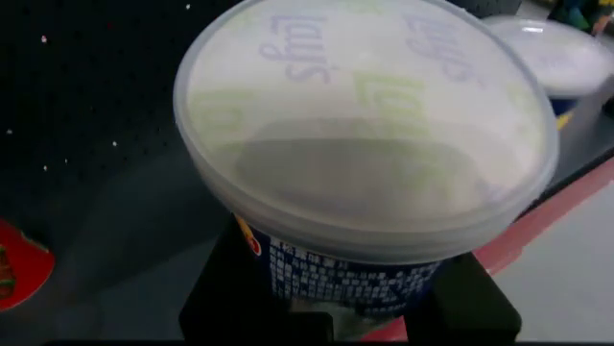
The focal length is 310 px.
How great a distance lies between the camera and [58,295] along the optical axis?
28.3cm

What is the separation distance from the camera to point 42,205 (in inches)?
13.78

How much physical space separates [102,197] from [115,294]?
12.9 centimetres

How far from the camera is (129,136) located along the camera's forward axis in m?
0.366

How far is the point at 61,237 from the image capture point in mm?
322

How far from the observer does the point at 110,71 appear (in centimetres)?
31.6

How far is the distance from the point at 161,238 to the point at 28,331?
0.124m

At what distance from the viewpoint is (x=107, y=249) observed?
31.4 cm

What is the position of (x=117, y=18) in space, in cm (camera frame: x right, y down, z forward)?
(-18.4, -15.5, 29.2)

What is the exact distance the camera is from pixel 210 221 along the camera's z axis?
0.335m

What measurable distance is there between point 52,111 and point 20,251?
0.139m

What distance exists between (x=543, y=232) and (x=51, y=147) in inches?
21.38

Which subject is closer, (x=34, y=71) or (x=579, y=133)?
(x=34, y=71)

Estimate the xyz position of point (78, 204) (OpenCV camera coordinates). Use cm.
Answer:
(-26.5, 2.7, 35.1)

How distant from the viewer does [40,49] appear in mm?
278

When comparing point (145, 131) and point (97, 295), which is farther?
point (145, 131)

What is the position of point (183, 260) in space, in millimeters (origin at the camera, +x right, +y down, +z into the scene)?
(-124, 80, 305)

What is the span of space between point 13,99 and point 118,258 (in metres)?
0.180

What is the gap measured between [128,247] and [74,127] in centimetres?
14.4

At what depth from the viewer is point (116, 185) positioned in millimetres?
368
